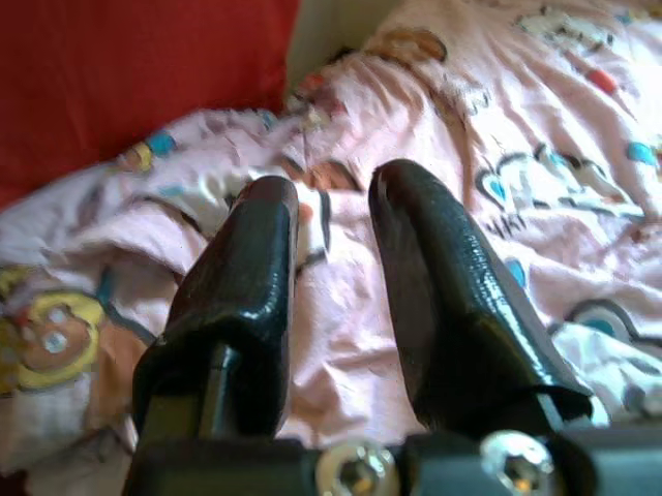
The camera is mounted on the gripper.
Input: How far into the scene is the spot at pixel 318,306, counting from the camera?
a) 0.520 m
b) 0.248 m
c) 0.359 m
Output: c
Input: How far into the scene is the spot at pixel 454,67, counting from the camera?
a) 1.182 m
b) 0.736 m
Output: b
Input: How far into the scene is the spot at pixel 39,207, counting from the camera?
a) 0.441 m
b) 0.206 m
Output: a
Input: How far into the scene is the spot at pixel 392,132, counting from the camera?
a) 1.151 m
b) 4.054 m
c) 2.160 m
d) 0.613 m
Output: d
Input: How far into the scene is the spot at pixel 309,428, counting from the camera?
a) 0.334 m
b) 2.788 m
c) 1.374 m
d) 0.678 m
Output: a
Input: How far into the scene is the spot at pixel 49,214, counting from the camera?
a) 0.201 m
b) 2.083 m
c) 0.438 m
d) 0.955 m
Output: c
